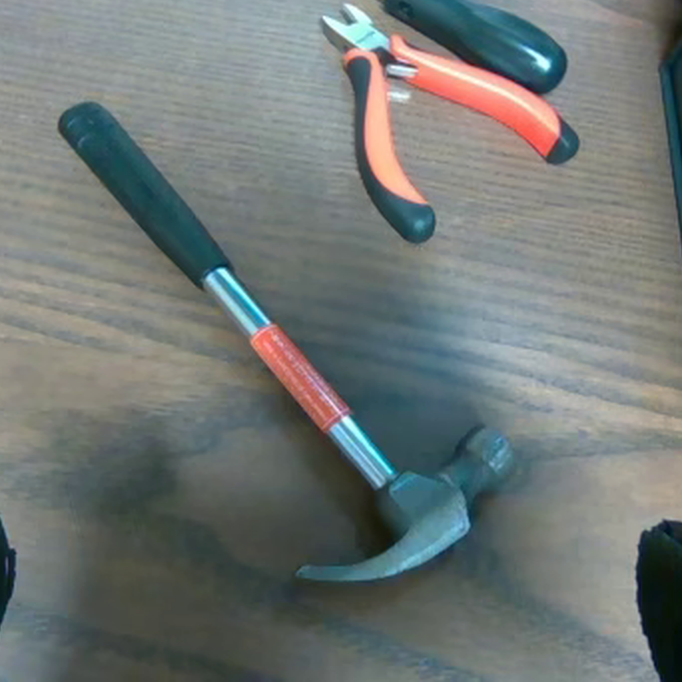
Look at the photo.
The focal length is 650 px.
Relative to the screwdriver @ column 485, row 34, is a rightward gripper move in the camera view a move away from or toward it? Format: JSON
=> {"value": "toward"}
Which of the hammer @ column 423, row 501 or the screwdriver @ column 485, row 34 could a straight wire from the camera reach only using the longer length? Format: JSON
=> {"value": "the screwdriver"}
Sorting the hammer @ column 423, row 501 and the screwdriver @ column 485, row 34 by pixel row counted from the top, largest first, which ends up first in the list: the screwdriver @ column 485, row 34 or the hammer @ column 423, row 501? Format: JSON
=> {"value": "the hammer"}
